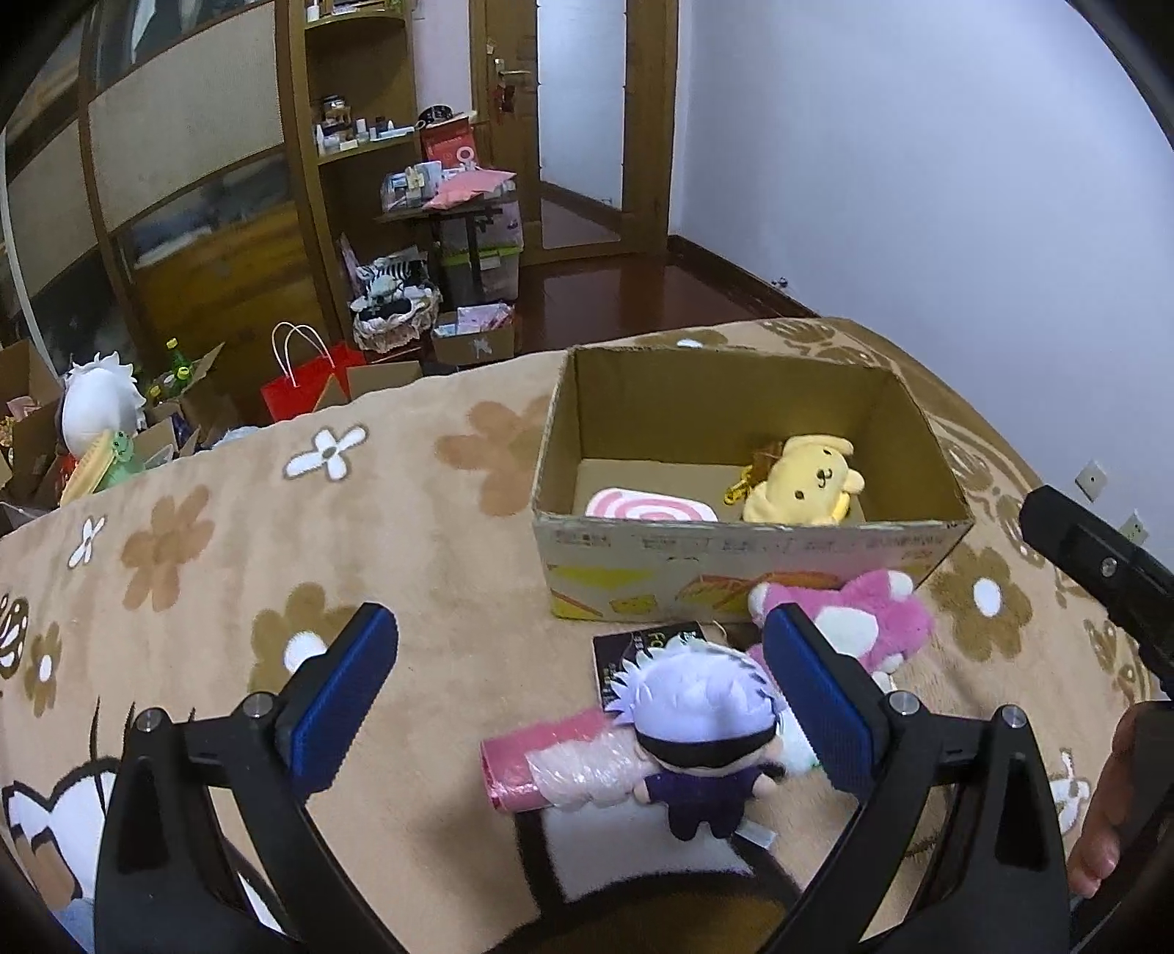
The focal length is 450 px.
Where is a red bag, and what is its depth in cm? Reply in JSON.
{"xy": [309, 381], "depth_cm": 78.2}
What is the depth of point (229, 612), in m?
0.269
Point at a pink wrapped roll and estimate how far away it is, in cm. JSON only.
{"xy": [558, 759], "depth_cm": 19.9}
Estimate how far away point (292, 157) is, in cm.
78.2
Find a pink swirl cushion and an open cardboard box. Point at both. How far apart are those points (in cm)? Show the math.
Pink swirl cushion: at (649, 507), depth ≈ 26.8 cm
Open cardboard box: at (749, 561), depth ≈ 21.1 cm
Difference across the image ≈ 4.9 cm
Depth difference = 26.8 − 21.1 = 5.7 cm
Total distance = √(difference across the image² + depth difference²) = √(4.9² + 5.7²) = 7.5 cm
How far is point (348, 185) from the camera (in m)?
1.051
